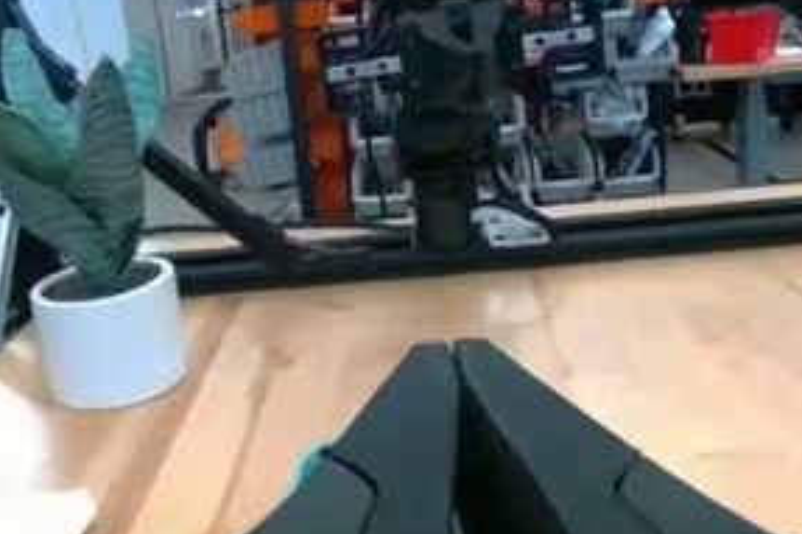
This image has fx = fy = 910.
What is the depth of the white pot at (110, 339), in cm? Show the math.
True size ≈ 8.9 cm
Edge pixels: (41, 347), (182, 324)
Size in the image = √((182 − 41)² + (347 − 324)²) = 143 px
Distance = focal length × true size ÷ size in the image = 910 × 8.9 ÷ 143 = 56.6 cm
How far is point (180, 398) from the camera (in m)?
0.586
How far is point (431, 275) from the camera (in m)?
0.764
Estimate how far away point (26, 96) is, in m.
0.579
